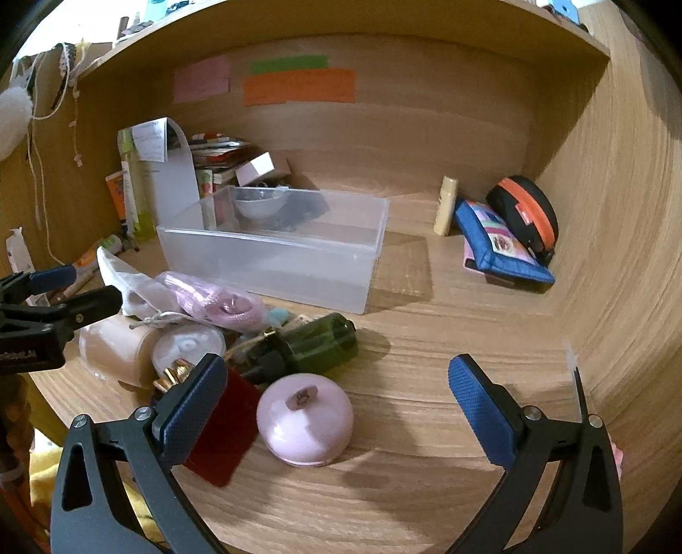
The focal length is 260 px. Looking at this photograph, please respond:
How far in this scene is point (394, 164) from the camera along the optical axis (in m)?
0.419

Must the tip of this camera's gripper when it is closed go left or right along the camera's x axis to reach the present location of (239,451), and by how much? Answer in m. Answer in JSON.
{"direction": "left", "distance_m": 0.067}

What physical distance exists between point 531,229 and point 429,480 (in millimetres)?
307

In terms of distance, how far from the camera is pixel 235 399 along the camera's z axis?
5.88 inches

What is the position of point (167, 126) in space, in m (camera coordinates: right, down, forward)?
(-0.248, -0.230, 0.276)

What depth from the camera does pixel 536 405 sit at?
16.7cm

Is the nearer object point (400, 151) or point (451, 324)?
point (451, 324)

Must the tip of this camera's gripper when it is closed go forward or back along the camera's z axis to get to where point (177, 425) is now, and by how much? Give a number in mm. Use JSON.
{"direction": "back", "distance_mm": 69}

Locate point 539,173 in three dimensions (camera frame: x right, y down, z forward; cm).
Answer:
(32.7, -17.7, 30.3)

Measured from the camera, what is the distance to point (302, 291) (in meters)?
0.268

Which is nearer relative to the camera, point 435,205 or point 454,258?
point 454,258

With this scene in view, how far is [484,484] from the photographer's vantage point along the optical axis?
0.121m

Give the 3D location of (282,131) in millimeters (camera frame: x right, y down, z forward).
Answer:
(-99, -277, 416)

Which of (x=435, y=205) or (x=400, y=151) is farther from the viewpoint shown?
(x=435, y=205)

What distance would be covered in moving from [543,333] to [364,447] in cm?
25.0

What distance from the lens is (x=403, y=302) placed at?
11.22 inches

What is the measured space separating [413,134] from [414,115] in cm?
3.5

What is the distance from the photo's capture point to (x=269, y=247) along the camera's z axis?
0.241 metres

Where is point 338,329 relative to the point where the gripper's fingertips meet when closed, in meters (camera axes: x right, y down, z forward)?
(0.000, -0.001, 0.073)

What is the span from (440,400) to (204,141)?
0.531 m

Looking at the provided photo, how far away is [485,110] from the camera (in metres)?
0.321

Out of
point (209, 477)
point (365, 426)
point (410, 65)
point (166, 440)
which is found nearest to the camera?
point (166, 440)

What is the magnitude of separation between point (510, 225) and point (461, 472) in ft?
1.027

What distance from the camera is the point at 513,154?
0.349 metres

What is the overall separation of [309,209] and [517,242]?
30.2 centimetres

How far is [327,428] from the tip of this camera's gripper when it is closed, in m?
0.045

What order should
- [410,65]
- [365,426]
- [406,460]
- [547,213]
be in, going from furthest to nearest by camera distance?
1. [410,65]
2. [547,213]
3. [365,426]
4. [406,460]
